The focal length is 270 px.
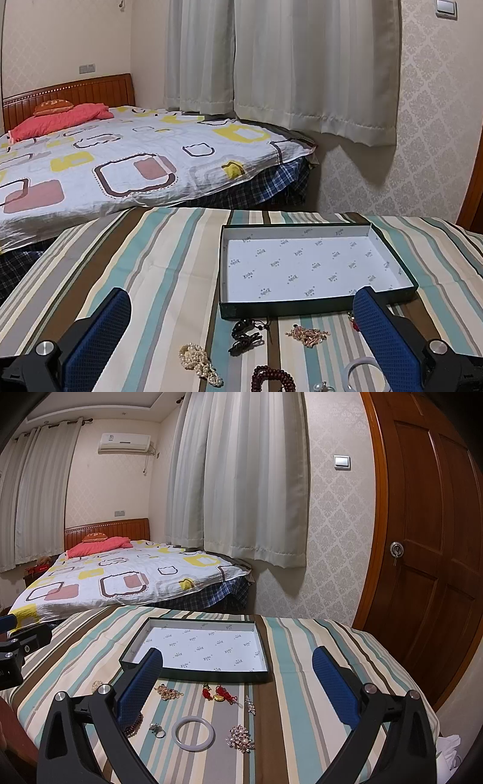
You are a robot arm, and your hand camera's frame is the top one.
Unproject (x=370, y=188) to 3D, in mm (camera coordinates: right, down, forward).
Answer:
(554, -39, 1064)

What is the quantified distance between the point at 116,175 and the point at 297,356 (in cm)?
72.3

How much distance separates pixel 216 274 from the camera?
448 millimetres

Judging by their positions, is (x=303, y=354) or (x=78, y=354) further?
(x=303, y=354)

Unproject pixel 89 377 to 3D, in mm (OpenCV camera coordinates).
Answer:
(-52, 60, 64)

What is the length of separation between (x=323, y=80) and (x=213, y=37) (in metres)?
0.680

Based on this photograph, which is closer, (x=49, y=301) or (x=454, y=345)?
(x=454, y=345)

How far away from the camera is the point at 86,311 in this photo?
1.132ft

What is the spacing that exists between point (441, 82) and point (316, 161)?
0.686m

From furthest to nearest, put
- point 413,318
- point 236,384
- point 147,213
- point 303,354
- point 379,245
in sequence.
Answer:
1. point 147,213
2. point 379,245
3. point 413,318
4. point 303,354
5. point 236,384

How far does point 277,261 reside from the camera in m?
0.480

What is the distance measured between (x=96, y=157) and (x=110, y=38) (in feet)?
7.005

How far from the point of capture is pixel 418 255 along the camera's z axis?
1.609 feet

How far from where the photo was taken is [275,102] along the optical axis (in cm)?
118.4

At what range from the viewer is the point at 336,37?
91.2 centimetres

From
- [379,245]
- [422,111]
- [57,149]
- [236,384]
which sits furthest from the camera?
[57,149]

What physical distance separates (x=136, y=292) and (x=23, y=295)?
0.237 metres

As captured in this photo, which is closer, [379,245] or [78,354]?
[78,354]

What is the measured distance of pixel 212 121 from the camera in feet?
5.048

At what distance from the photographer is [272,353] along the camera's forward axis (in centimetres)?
30.3

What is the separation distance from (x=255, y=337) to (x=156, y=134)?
1.111 meters

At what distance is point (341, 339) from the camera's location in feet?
1.045

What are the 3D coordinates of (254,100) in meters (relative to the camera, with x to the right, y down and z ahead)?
(0.063, -0.481, 1.308)
